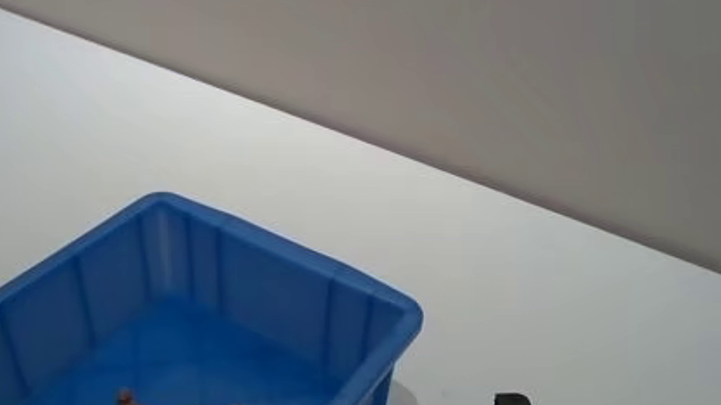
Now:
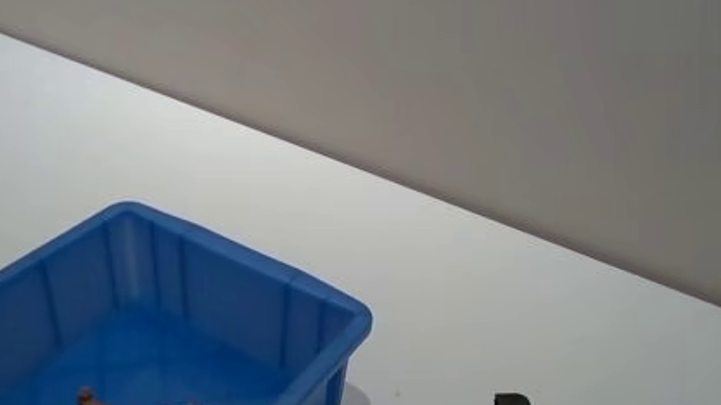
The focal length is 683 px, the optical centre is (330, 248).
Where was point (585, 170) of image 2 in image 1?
[635, 152]
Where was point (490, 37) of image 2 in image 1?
[535, 13]
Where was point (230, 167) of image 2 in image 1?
[261, 152]
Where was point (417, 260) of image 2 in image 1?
[459, 249]
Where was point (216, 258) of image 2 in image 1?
[256, 252]
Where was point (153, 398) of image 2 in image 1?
[192, 398]
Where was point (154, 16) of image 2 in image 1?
out of view
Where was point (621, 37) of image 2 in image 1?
[679, 10]
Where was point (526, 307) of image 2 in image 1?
[575, 297]
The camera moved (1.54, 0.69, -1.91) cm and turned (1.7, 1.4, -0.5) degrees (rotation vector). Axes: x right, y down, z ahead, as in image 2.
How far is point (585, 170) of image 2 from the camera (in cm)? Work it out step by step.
In image 1: (635, 152)
Lens distortion: small
Corrected for the turn = (635, 152) rotated by (-1.7, -1.4, 0.5) degrees = (615, 176)
Shift in x = 615 − 585 = 30 px
Pixels from centre = 615 − 330 = 285 px
Depth = (focal length × move right − pixels from centre × move ahead) ÷ shift = (683 × 1.54 − 285 × (-1.91)) ÷ 30 = (1051.82 − (-544.35)) ÷ 30 = 1596.17 ÷ 30 = 53.2 cm
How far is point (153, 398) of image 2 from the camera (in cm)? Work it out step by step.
In image 1: (192, 398)
Lens distortion: small
Corrected for the turn = (192, 398) rotated by (-1.7, -1.4, 0.5) degrees = (172, 419)
Shift in y = 419 − 398 = 21 px
Pixels from centre = 419 − 248 = 171 px
Depth = (focal length × move down − pixels from centre × move ahead) ÷ shift = (683 × 0.69 − 171 × (-1.91)) ÷ 21 = (471.27 − (-326.61)) ÷ 21 = 797.88 ÷ 21 = 38.0 cm
